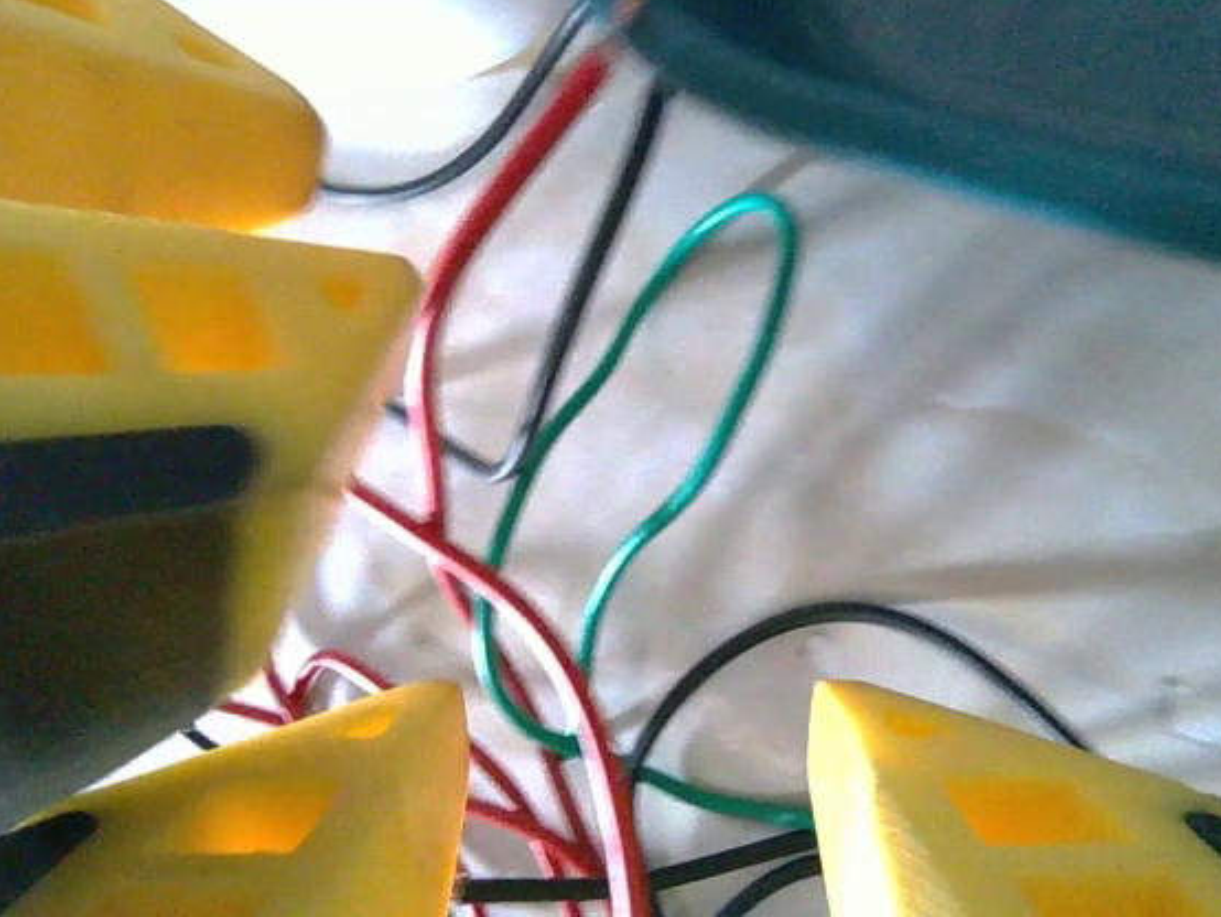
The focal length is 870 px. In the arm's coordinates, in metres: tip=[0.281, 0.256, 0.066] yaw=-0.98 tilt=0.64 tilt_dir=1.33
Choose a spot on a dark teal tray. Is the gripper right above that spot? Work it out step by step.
Dark teal tray: pixel (1089, 40)
Where the gripper would land: (785, 611)
Gap right in the picture ≈ 0.045 m
Gap up in the picture ≈ 0.084 m
Picture right, in the arm's axes = (cos(yaw), sin(yaw)) = (cos(-0.98), sin(-0.98)) = (0.557, -0.830)
Picture up, in the arm's axes = (-sin(yaw), cos(yaw)) = (0.830, 0.557)
Move = gap right × picture right + gap up × picture up = 0.045 × (0.557, -0.830) + 0.084 × (0.830, 0.557) = (0.095, 0.009) m
Target = tip + move = (0.281, 0.256) + (0.095, 0.009) = (0.376, 0.265) m
Length of the move = √(0.095² + 0.009²) = 0.095 m
Lined up (within 0.02 m)? 0.095 ≥ 0.02, so no
